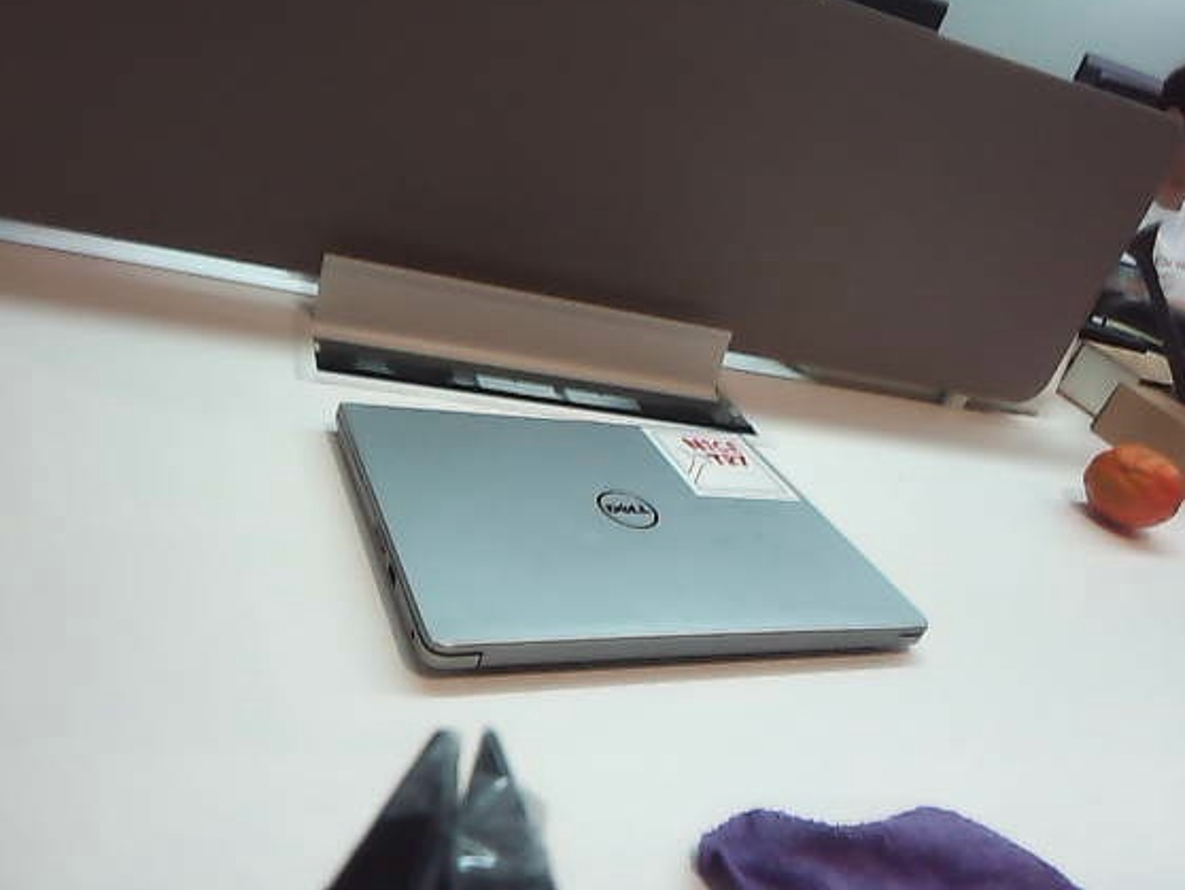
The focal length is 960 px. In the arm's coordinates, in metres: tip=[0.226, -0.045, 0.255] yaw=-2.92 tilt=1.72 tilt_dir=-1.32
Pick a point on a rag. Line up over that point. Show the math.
Rag: pixel (863, 850)
Going straight down, the gripper lands: below the picture
Offset right in the picture ≈ 0.196 m
Offset up in the picture ≈ 0.236 m
Picture right, in the arm's axes = (cos(yaw), sin(yaw)) = (cos(-2.92), sin(-2.92)) = (-0.976, -0.220)
Picture up, in the arm's axes = (-sin(yaw), cos(yaw)) = (0.220, -0.976)
Move = offset right × picture right + offset up × picture up = 0.196 × (-0.976, -0.220) + 0.236 × (0.220, -0.976) = (-0.139, -0.273) m
Target = tip + move = (0.226, -0.045) + (-0.139, -0.273) = (0.087, -0.318) m
Length of the move = √((-0.139)² + (-0.273)²) = 0.306 m
Lined up before the move (within 0.02 m)? 0.306 ≥ 0.02, so no
